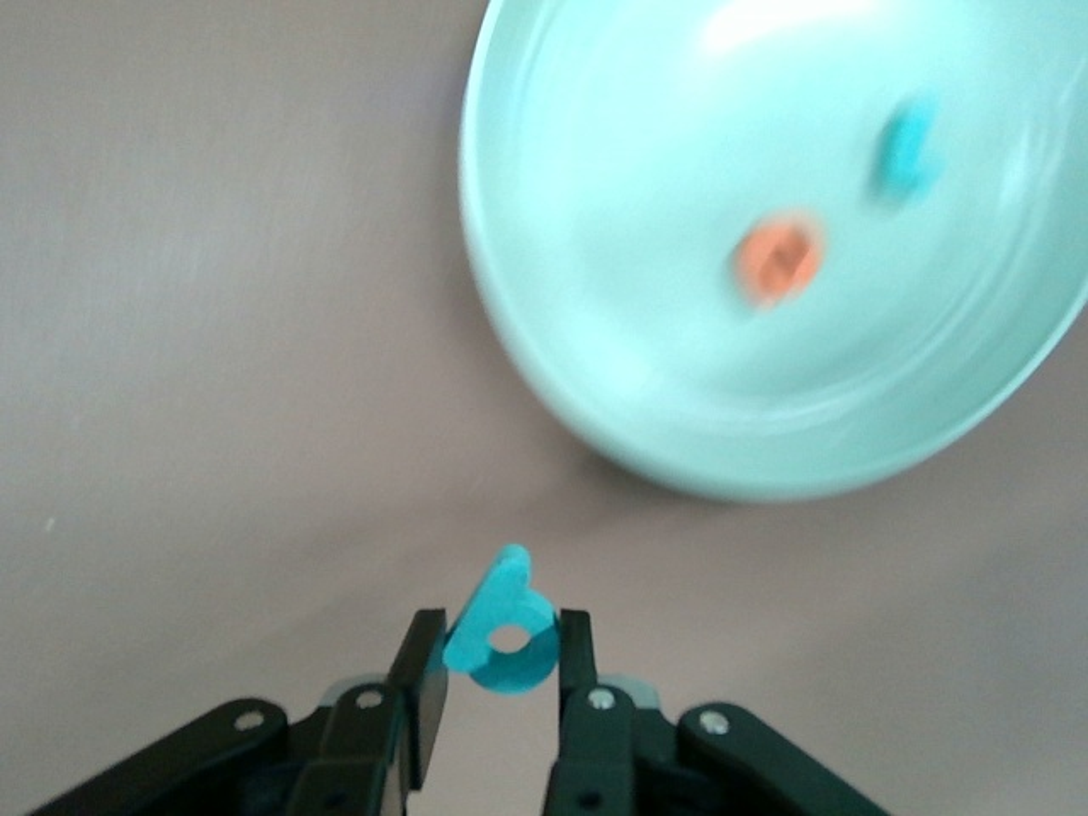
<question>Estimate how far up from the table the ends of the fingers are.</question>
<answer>The drop is 7.5 centimetres.</answer>
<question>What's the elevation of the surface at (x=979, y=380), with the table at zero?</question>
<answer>It's 1.8 centimetres up.</answer>
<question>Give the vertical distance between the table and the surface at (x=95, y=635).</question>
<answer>It's 0.0 centimetres up.</answer>
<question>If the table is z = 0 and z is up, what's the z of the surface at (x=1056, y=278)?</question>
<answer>Its height is 2.0 centimetres.</answer>
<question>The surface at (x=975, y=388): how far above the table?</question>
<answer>Its height is 1.9 centimetres.</answer>
